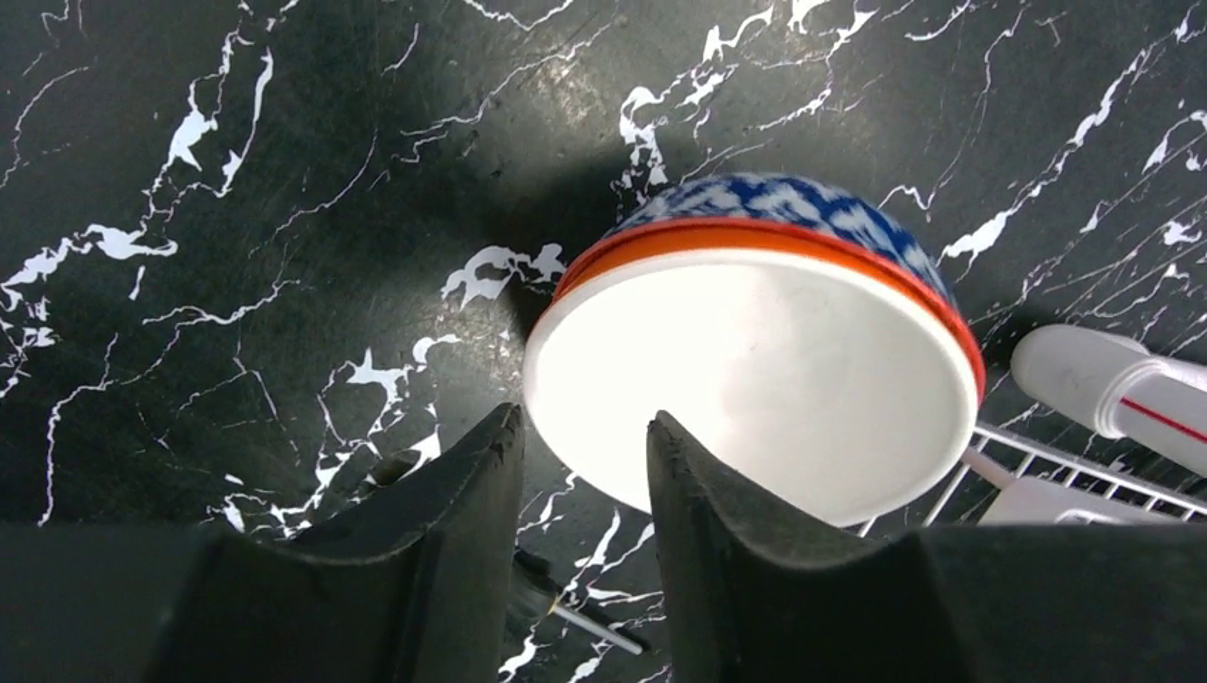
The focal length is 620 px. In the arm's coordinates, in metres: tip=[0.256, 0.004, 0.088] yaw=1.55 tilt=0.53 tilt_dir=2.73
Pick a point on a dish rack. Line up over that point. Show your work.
Dish rack: at (1108, 504)
Where the gripper would land: (565, 381)
Error right in the image ≈ 0.135 m
Error up in the image ≈ -0.024 m
Image right, in the arm's axes = (cos(yaw), sin(yaw)) = (cos(1.55), sin(1.55)) = (0.021, 1.000)
Image up, in the arm's axes = (-sin(yaw), cos(yaw)) = (-1.000, 0.021)
Move = error right × image right + error up × image up = 0.135 × (0.021, 1.000) + (-0.024) × (-1.000, 0.021) = (0.027, 0.134) m
New position = tip + move = (0.256, 0.004) + (0.027, 0.134) = (0.283, 0.138) m
Length of the move = √(0.027² + 0.134²) = 0.137 m
Lined up to begin with (within 0.02 m)? 0.137 ≥ 0.02, so no
